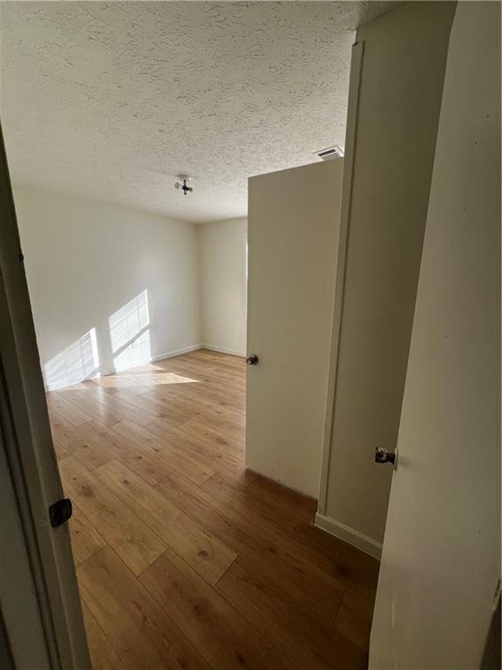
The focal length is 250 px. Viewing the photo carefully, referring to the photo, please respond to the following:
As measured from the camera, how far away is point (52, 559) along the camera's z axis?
0.53m

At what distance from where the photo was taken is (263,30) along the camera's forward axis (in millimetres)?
1088

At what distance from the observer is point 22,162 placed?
2320 millimetres

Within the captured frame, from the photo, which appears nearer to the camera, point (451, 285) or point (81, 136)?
point (451, 285)

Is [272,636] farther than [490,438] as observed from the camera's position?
Yes

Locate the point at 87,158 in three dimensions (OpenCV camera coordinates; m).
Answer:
(-1.43, -1.54, 2.22)

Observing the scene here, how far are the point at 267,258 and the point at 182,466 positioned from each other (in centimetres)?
169

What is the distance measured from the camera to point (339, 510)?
4.72ft

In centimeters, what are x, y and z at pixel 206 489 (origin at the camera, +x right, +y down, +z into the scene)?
(-31, 108, 178)

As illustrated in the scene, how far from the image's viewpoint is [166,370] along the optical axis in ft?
13.7

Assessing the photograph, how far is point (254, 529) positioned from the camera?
1492 mm

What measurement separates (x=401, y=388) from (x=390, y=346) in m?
0.19

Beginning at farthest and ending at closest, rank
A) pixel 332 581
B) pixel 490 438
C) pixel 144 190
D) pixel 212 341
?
pixel 212 341
pixel 144 190
pixel 332 581
pixel 490 438

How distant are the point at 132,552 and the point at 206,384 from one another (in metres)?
2.32

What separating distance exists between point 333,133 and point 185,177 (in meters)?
1.52

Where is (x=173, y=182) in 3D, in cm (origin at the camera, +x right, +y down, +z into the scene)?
(-85, -168, 281)

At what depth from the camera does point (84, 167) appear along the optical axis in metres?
2.42

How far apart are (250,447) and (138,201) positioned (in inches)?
137

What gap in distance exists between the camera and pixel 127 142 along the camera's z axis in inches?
77.4

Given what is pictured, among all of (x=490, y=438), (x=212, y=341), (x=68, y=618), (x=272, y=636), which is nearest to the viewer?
(x=490, y=438)

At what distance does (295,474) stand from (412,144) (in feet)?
6.23

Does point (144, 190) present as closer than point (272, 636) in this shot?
No

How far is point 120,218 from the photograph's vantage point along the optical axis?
3809mm
